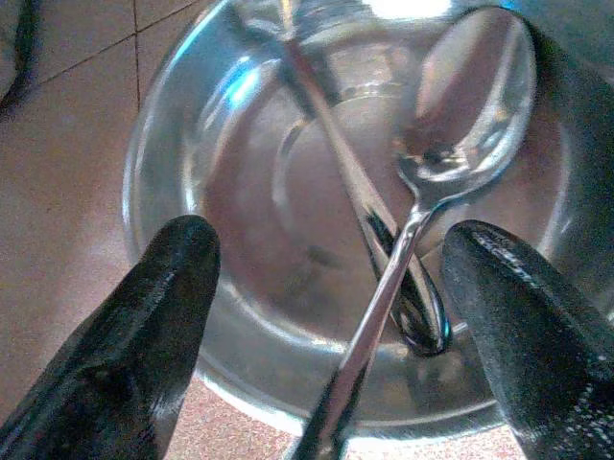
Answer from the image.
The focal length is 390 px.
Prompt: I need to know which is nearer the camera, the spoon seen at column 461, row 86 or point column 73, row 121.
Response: The spoon seen at column 461, row 86

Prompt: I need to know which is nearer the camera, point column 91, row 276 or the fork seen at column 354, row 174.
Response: The fork seen at column 354, row 174

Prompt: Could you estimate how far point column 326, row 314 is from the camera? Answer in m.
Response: Around 0.136 m

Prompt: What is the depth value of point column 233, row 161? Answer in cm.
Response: Around 15.8 cm

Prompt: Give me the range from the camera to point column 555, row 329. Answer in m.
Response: Around 0.063 m

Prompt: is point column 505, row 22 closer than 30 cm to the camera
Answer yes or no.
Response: Yes

